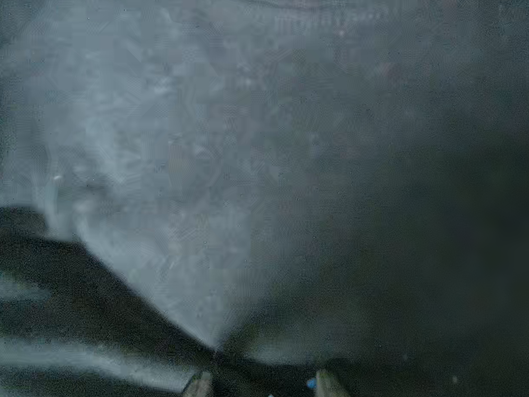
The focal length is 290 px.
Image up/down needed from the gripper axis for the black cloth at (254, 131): up
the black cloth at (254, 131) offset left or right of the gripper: left 0.003 m
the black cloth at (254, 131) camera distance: 0.103 m
